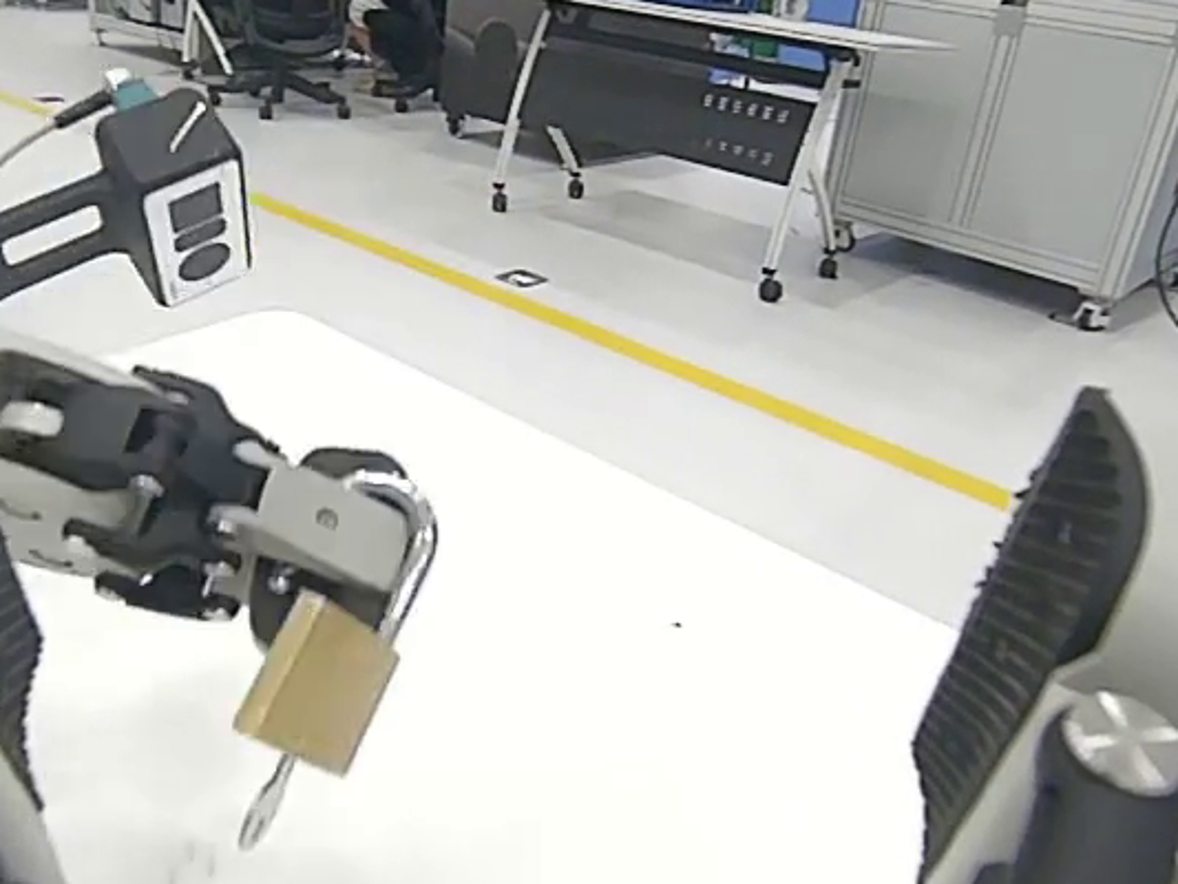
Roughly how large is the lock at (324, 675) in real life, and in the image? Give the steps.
Real size ≈ 3.6 cm
Opposite edges: (284, 756), (354, 617)
Size in pixels = sqrt((354 - 284)^2 + (756 - 617)^2) = 156 px
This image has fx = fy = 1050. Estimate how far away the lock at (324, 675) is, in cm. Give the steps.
Depth = focal length * real size / size in pixels = 1050 * 3.6 / 156 = 24.2 cm
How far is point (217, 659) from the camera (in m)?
0.45
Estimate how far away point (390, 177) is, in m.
4.21
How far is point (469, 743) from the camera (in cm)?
40.8
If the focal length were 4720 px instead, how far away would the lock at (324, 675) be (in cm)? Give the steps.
Depth = focal length * real size / size in pixels = 4720 * 3.6 / 156 = 108.9 cm
